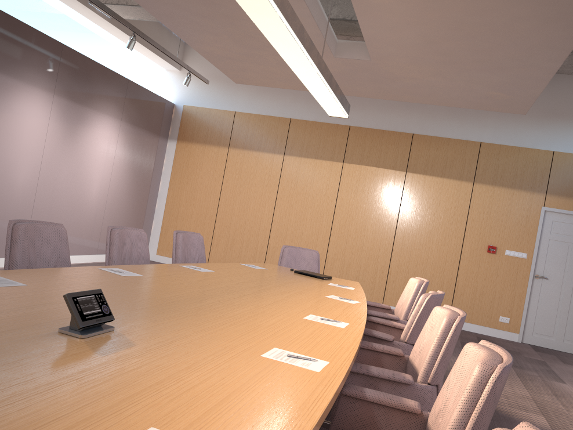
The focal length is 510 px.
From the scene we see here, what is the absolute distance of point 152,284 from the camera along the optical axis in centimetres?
305

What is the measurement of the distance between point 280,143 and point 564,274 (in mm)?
5104

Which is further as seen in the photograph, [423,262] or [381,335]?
[423,262]

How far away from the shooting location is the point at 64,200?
24.4 feet

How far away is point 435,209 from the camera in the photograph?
27.8 ft

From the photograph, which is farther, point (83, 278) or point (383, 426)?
point (83, 278)

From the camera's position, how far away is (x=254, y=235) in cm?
931

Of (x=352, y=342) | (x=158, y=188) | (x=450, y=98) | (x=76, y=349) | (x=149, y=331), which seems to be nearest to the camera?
(x=76, y=349)

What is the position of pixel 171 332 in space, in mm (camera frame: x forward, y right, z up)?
(2046, -458, -466)

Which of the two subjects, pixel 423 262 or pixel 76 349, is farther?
pixel 423 262

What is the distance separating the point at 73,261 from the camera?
7883 millimetres

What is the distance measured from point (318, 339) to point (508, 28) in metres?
3.18

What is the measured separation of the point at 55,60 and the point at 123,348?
6.22 metres

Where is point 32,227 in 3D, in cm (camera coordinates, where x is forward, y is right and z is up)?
(341, -168, -8)

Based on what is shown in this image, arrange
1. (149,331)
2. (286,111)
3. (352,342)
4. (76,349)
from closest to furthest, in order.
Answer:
1. (76,349)
2. (149,331)
3. (352,342)
4. (286,111)

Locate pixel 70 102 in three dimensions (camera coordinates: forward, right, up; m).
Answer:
(7.23, -3.04, 1.58)

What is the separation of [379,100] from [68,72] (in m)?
4.92

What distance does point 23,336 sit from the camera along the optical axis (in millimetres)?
1670

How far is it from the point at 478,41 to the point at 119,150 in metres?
6.00

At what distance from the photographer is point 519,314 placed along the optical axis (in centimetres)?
805

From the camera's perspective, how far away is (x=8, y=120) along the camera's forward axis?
6.28 m

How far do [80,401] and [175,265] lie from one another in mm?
2827

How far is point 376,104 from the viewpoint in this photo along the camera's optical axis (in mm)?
8848
